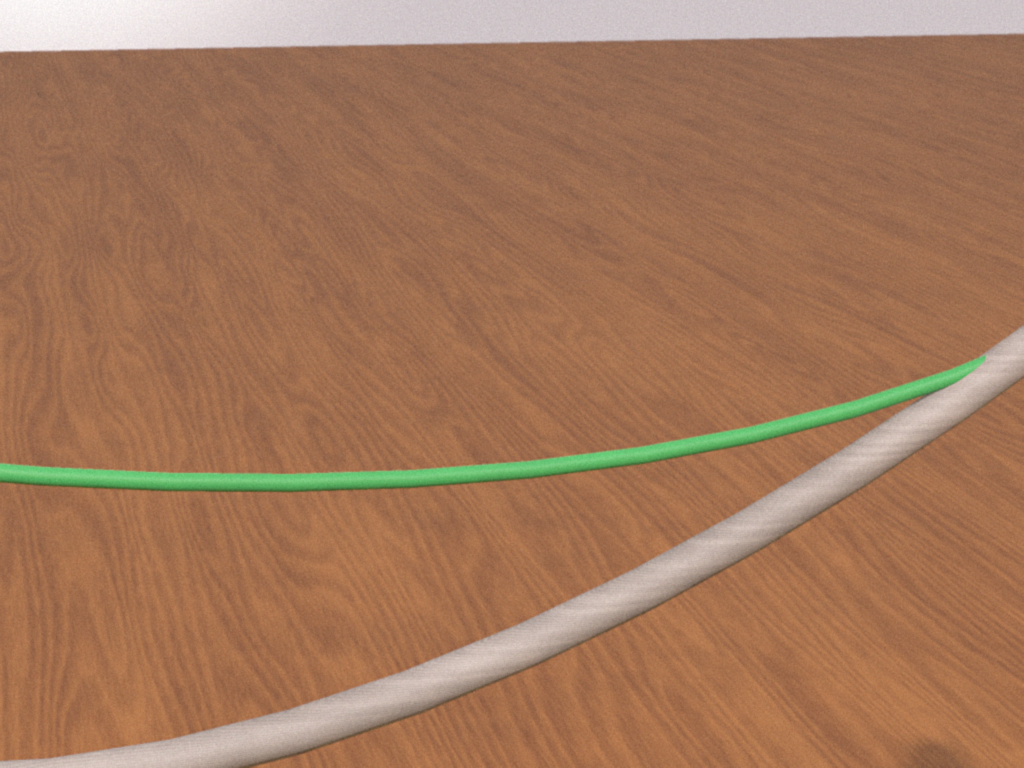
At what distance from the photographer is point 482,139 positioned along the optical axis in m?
3.330

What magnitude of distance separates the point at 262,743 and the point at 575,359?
142.9cm

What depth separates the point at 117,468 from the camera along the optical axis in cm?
169.8

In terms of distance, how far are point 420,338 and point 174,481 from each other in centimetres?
151.8

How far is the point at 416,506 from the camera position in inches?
63.17

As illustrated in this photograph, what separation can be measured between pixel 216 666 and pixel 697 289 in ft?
3.450

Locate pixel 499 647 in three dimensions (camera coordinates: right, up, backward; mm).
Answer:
(-3, -53, -617)

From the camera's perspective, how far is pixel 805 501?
63.8 centimetres

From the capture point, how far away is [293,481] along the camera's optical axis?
596mm

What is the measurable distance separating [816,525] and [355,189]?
140.5 cm

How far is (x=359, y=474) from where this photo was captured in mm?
601

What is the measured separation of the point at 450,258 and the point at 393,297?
7.85 inches

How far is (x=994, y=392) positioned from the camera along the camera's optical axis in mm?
651

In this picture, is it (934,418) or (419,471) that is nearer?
(419,471)

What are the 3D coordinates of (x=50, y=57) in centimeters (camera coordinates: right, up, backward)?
(-66.1, 46.8, -440.9)

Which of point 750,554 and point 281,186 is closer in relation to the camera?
point 750,554

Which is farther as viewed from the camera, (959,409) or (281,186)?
(281,186)

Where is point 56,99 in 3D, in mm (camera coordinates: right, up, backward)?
(-561, 350, -3791)

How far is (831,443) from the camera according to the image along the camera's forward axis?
1.757m

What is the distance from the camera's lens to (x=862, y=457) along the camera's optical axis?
0.642 meters

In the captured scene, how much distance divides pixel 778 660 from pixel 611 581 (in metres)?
0.698

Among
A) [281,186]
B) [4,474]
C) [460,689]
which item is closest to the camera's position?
[4,474]

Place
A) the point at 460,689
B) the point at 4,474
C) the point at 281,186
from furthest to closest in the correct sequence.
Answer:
the point at 281,186, the point at 460,689, the point at 4,474
